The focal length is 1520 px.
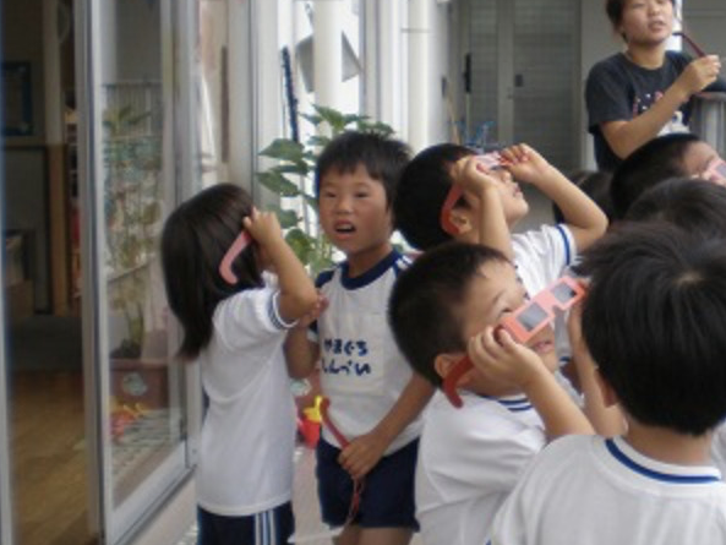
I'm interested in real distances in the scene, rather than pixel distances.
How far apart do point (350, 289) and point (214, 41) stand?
8.86ft

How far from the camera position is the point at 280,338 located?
122 inches

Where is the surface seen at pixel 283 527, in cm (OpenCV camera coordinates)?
(-16, 53, 317)

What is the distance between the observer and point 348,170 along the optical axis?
3.01 meters

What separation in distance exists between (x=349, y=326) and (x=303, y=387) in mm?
3143

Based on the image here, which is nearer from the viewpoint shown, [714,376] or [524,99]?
[714,376]

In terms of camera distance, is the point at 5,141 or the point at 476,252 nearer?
the point at 476,252

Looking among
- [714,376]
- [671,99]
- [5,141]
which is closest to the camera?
[714,376]

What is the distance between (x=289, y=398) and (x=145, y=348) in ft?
6.14

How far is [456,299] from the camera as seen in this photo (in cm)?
228

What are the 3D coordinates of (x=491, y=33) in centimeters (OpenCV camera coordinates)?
(144, -269, 1709)

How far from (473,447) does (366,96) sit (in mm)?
7210

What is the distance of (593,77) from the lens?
3979mm

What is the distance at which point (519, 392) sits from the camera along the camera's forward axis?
2.15 meters

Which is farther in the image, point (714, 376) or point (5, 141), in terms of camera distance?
point (5, 141)

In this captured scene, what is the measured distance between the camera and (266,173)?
5952 millimetres

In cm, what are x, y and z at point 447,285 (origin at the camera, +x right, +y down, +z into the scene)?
(13, 2, 229)

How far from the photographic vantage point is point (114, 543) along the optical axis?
4441 mm

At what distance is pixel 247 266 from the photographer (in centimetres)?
319

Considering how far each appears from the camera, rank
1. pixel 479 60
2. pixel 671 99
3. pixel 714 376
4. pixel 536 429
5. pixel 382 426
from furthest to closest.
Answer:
pixel 479 60 > pixel 671 99 > pixel 382 426 > pixel 536 429 > pixel 714 376

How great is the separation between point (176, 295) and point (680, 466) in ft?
5.58

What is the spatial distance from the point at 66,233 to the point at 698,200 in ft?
21.9

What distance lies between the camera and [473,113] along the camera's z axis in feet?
56.6
